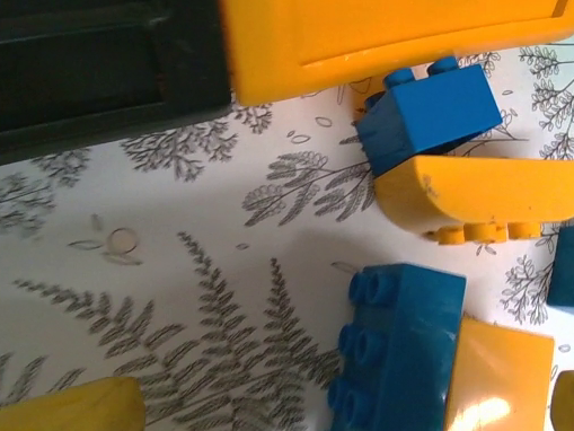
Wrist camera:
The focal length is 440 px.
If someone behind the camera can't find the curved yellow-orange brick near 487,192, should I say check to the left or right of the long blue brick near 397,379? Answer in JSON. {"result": "right"}
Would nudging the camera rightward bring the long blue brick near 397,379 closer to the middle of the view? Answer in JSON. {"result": "yes"}
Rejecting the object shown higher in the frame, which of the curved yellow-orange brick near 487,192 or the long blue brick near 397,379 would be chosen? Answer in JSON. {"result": "the long blue brick"}
